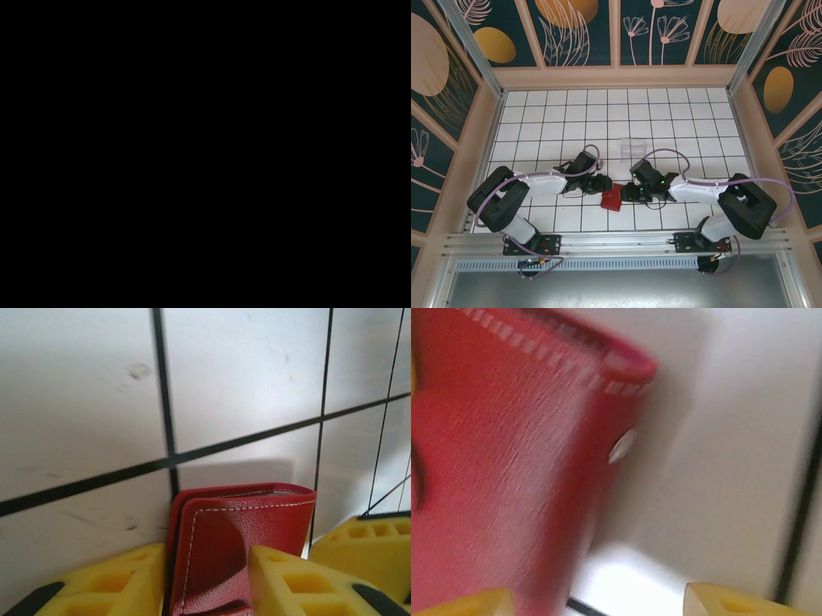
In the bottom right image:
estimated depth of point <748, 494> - 92 mm.
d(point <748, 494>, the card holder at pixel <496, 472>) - 51 mm.
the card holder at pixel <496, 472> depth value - 95 mm.
